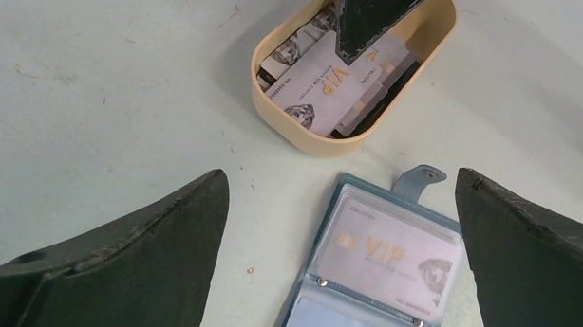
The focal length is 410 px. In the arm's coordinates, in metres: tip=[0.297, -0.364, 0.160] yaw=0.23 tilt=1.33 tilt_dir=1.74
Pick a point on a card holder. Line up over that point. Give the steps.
Card holder: at (369, 293)
Where the gripper would land: (293, 244)
Error right in the picture ≈ 0.050 m
Error up in the picture ≈ -0.031 m
Picture right, in the arm's axes = (cos(yaw), sin(yaw)) = (cos(0.23), sin(0.23)) = (0.974, 0.228)
Picture up, in the arm's axes = (-sin(yaw), cos(yaw)) = (-0.228, 0.974)
Move = error right × picture right + error up × picture up = 0.050 × (0.974, 0.228) + (-0.031) × (-0.228, 0.974) = (0.056, -0.019) m
New position = tip + move = (0.297, -0.364) + (0.056, -0.019) = (0.353, -0.383) m
Length of the move = √(0.056² + (-0.019)²) = 0.059 m
Lined up to begin with (within 0.02 m)? 0.059 ≥ 0.02, so no
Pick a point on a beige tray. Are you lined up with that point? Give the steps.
Beige tray: at (423, 29)
Where the gripper would land: (293, 244)
Error right in the picture ≈ 0.103 m
Error up in the picture ≈ 0.185 m
Picture right, in the arm's axes = (cos(yaw), sin(yaw)) = (cos(0.23), sin(0.23)) = (0.974, 0.228)
Picture up, in the arm's axes = (-sin(yaw), cos(yaw)) = (-0.228, 0.974)
Move = error right × picture right + error up × picture up = 0.103 × (0.974, 0.228) + 0.185 × (-0.228, 0.974) = (0.058, 0.204) m
New position = tip + move = (0.297, -0.364) + (0.058, 0.204) = (0.355, -0.160) m
Length of the move = √(0.058² + 0.204²) = 0.212 m
Lined up (within 0.02 m)? 0.212 ≥ 0.02, so no
